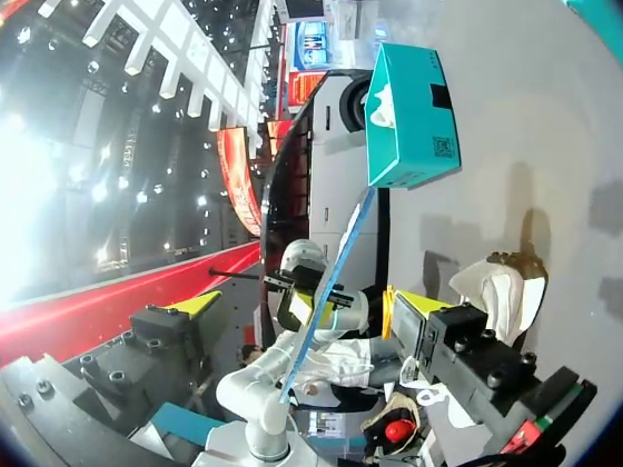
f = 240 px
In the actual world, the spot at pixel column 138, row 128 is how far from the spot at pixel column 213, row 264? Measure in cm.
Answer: About 453.9 cm, straight-line.
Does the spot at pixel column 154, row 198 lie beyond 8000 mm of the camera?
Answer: no
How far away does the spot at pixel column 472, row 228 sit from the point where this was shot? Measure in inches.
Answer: About 14.5 in from the camera.
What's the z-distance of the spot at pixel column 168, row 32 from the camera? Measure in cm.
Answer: 377.2 cm or so.
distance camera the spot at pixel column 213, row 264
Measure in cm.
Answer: It's 685.4 cm away.
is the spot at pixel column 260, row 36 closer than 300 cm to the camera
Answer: no
